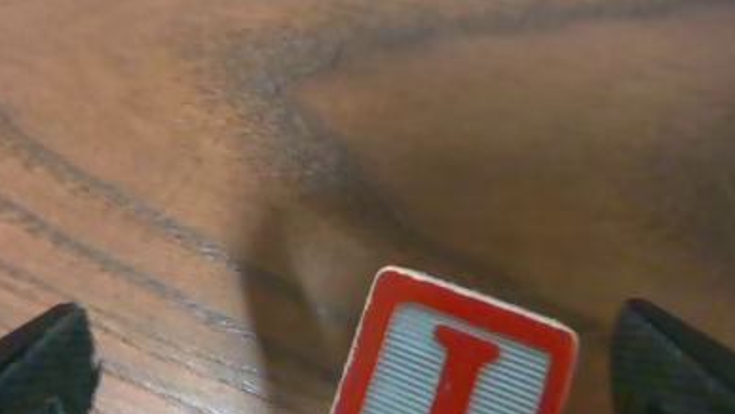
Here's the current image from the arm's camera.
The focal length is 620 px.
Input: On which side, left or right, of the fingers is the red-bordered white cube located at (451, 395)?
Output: right
